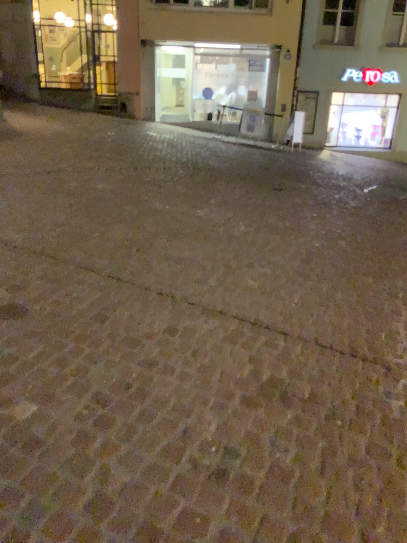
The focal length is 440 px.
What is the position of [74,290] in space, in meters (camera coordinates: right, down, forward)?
(-0.79, 0.15, 2.74)

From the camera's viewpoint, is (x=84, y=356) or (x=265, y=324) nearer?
(x=84, y=356)

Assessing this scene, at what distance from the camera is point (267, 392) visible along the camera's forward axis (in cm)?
203

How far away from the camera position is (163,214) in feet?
14.9

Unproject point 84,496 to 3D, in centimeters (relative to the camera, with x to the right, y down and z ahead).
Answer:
(-38, 75, 143)

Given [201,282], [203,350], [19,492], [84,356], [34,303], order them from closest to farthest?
[19,492] → [84,356] → [203,350] → [34,303] → [201,282]

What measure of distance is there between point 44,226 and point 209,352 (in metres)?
2.14

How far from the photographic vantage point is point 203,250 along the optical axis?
3.71 metres

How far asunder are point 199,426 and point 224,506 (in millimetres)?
367

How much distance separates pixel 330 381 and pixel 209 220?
8.71ft

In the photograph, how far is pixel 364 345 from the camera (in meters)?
2.54

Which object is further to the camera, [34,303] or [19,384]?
[34,303]

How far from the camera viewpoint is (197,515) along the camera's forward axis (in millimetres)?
1409

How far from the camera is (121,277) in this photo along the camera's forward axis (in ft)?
9.81

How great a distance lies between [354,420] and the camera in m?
1.92

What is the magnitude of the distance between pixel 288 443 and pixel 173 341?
0.83m

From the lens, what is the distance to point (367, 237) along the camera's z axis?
4684 mm

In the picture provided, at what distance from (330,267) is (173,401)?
2.23 m

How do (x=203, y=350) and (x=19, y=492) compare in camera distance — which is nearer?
(x=19, y=492)

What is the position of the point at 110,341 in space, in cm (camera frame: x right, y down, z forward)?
(-47, 39, 227)

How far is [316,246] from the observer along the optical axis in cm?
421

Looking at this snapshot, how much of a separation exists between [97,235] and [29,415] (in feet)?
7.08

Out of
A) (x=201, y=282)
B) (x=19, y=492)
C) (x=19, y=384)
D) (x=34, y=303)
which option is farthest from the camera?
(x=201, y=282)
